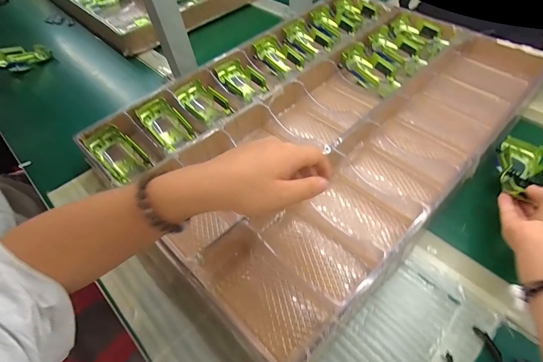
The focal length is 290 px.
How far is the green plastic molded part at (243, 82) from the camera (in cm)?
52.8
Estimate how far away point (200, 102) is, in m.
0.483
